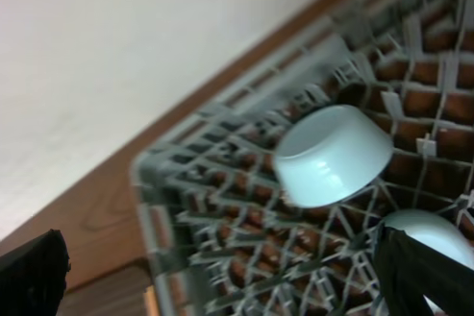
Prompt: Give me the side offset to the white cup at (334, 152), measured from the fingertips. I need it in cm. Roughly is fine.
Response: right by 10 cm

Prompt: how far is the white cup at (334, 152) in front of gripper along the direction its pointing
I need it in cm. Roughly is fine.
Response: about 17 cm

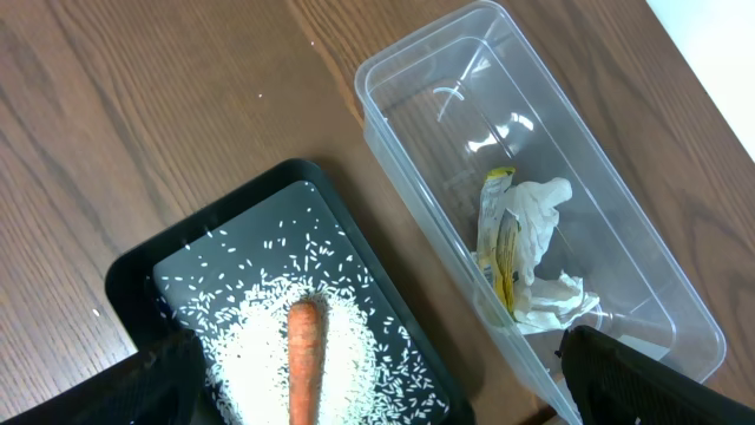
Prompt: Give me the side offset to the black tray at (135, 291), measured from the fingertips. I need it in cm. Roughly is fine.
Response: left by 20 cm

Prompt: how far is the black tray at (135, 291) in front of gripper along the direction its pointing
I need it in cm. Roughly is fine.
Response: about 18 cm

